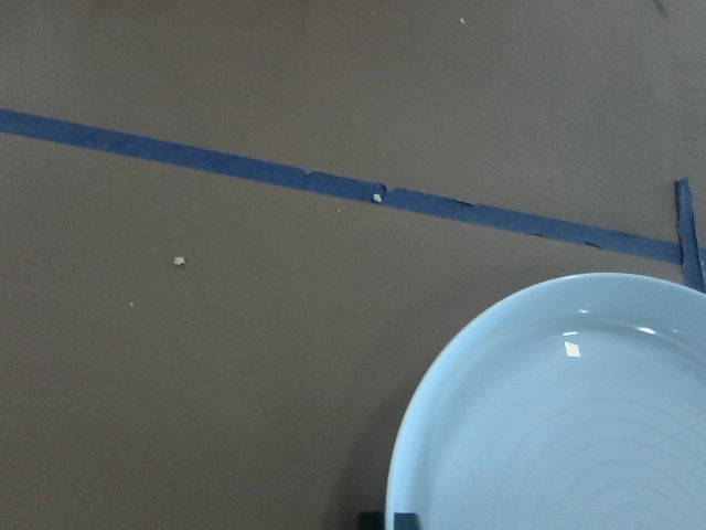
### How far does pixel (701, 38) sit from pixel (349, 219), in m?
0.239m

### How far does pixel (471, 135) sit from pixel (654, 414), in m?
0.132m

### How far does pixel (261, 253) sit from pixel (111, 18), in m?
0.125m

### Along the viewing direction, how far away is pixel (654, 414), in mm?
184mm

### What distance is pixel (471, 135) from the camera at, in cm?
22.8cm

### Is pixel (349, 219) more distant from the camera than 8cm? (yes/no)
Yes

